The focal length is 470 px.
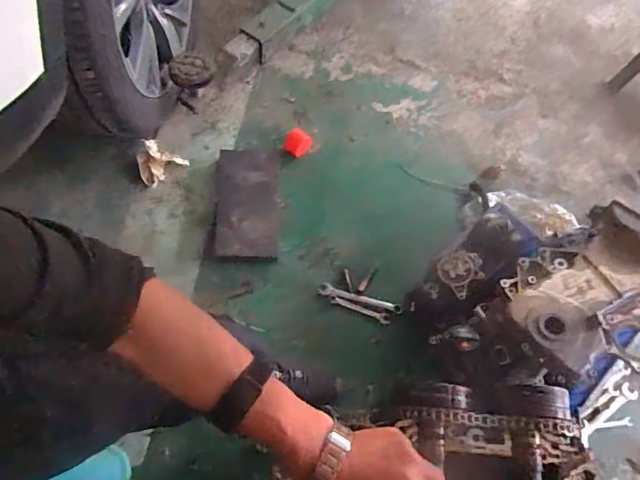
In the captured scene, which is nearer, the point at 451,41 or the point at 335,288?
the point at 335,288

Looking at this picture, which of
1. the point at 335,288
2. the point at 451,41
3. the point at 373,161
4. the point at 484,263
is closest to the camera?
the point at 484,263

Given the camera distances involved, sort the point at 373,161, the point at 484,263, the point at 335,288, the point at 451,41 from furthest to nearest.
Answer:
the point at 451,41 > the point at 373,161 > the point at 335,288 > the point at 484,263

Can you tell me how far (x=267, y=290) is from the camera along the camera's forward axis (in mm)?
1115

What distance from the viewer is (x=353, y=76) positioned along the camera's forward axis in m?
1.470

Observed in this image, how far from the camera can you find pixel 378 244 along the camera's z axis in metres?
1.214

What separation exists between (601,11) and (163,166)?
64.79 inches

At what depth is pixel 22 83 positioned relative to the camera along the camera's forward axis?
1.076m

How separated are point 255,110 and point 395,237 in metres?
0.544

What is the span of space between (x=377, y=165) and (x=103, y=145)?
0.729m

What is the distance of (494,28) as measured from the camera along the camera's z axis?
5.331 ft

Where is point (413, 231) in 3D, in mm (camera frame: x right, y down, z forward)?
(242, -23, 1234)

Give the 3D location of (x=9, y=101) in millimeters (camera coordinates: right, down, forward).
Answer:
(-722, -323, 1103)

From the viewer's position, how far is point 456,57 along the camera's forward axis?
1.513 m

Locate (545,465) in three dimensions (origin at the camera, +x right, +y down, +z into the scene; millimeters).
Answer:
(228, 228, 479)

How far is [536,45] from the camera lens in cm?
159.2

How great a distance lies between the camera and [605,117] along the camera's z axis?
1.448 meters

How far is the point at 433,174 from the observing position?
1.325 metres

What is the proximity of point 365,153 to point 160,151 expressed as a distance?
1.828 ft

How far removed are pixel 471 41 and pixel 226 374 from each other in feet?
4.944

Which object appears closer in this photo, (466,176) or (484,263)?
(484,263)

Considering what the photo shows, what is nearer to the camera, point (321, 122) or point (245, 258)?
point (245, 258)

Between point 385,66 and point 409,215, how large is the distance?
0.533 m
